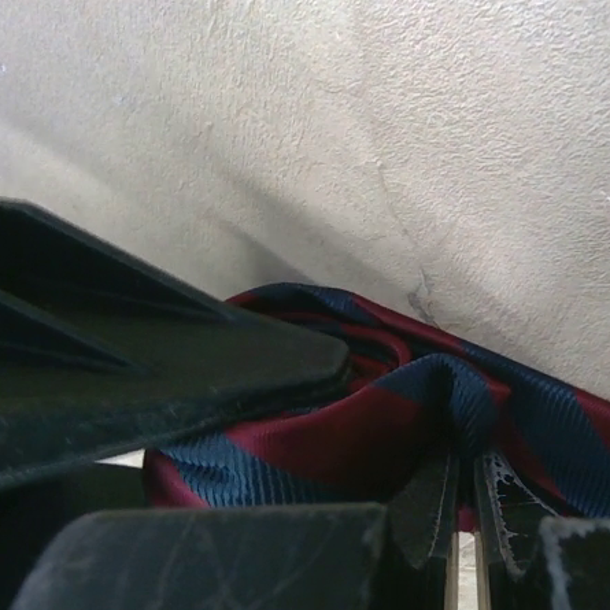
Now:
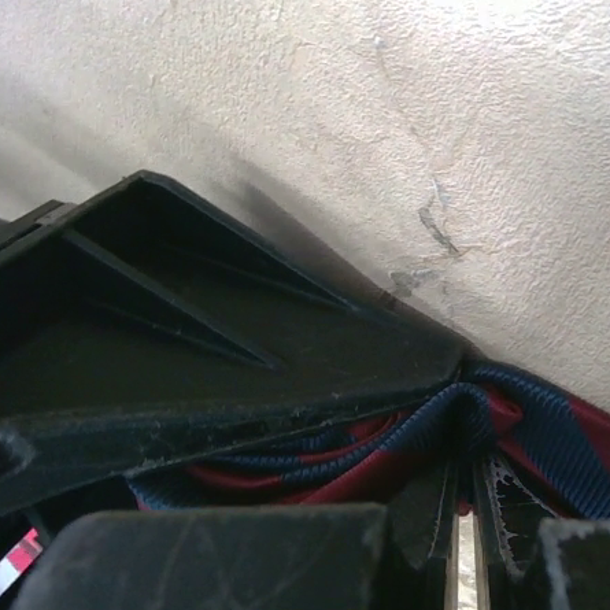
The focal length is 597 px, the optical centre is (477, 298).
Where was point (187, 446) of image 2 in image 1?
moved
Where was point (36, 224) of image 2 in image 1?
moved
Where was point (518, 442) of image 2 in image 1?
moved
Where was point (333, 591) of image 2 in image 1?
on the gripper
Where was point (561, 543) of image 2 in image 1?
on the gripper
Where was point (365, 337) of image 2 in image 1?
moved
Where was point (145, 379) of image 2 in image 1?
moved
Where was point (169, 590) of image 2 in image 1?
on the gripper
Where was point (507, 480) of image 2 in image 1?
on the gripper
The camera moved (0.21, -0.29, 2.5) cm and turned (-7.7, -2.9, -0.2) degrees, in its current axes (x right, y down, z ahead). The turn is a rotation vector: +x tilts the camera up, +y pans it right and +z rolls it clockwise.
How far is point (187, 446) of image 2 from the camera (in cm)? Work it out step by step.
In image 1: it moved, so can't triangulate
Estimated depth ≈ 10.4 cm
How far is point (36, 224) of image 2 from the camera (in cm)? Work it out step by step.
In image 1: it moved, so can't triangulate
Estimated depth ≈ 12.5 cm
